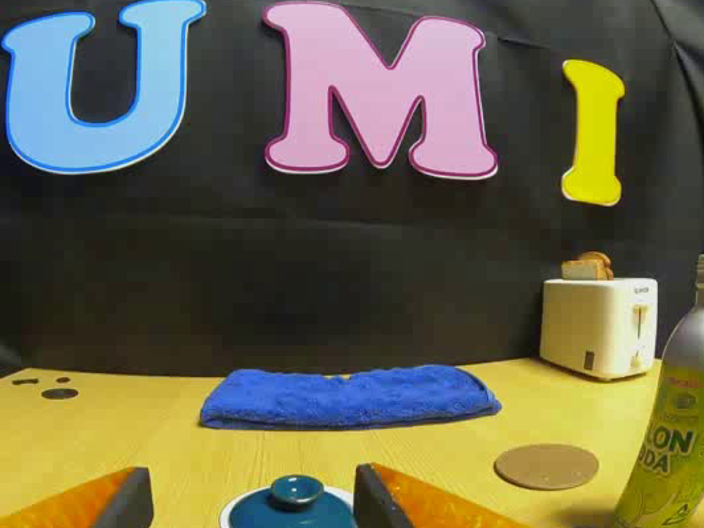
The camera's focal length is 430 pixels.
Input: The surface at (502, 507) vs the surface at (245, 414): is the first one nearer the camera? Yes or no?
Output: Yes.
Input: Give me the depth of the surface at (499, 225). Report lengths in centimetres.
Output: Around 65.2 cm.
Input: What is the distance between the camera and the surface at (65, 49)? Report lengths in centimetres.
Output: Around 45.6 cm.
